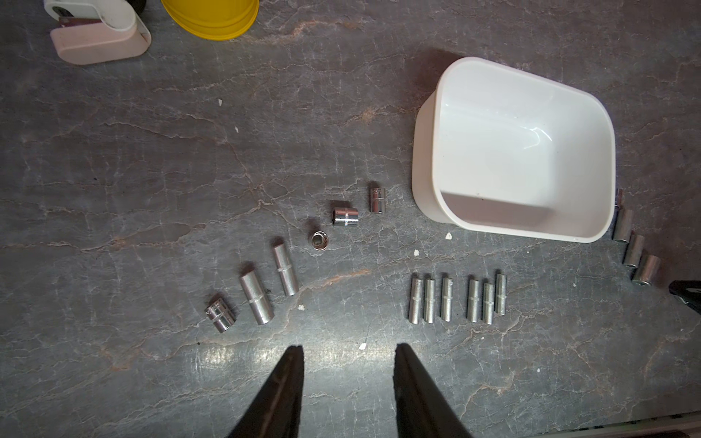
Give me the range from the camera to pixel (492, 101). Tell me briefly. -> About 304 mm.
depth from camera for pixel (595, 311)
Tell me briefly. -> Depth: 365 mm.
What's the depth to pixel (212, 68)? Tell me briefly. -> Pixel (212, 68) sits about 247 mm away.
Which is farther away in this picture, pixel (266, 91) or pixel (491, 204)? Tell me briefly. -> Pixel (491, 204).
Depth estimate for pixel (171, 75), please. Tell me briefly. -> 237 mm, roughly.
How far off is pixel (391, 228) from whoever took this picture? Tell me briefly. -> That's 287 mm.
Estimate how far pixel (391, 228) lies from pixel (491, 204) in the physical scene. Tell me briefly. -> Estimated: 144 mm.
